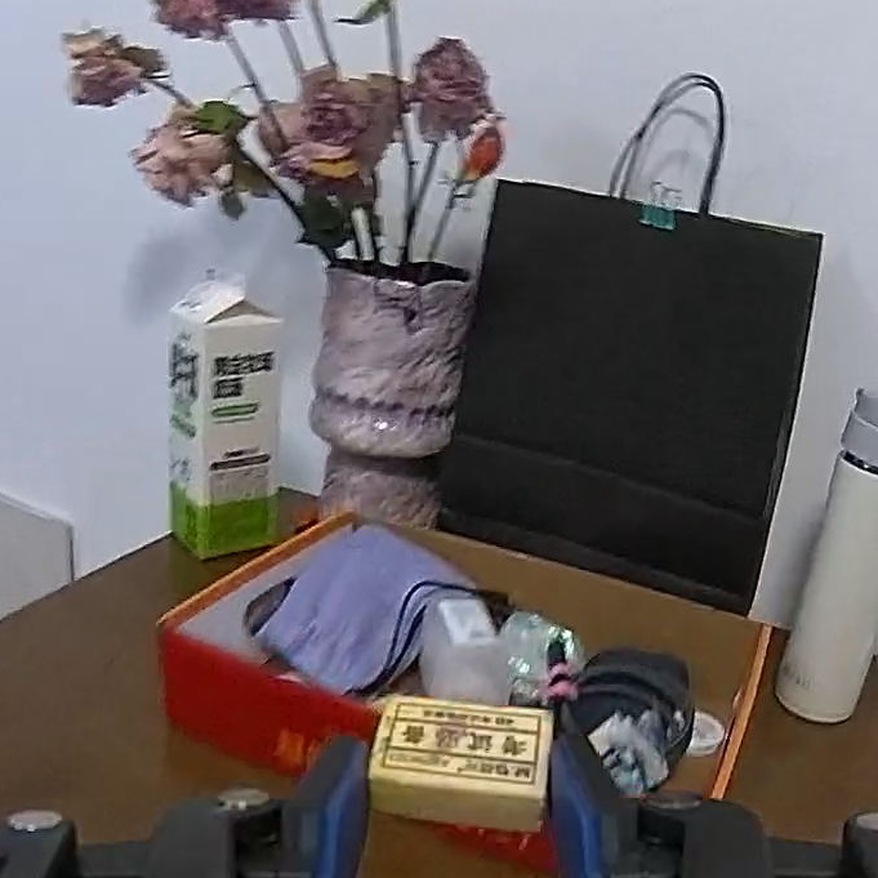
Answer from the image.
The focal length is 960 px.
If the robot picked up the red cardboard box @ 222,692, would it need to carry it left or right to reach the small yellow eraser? right
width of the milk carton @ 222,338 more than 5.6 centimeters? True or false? true
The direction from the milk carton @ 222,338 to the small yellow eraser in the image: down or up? down
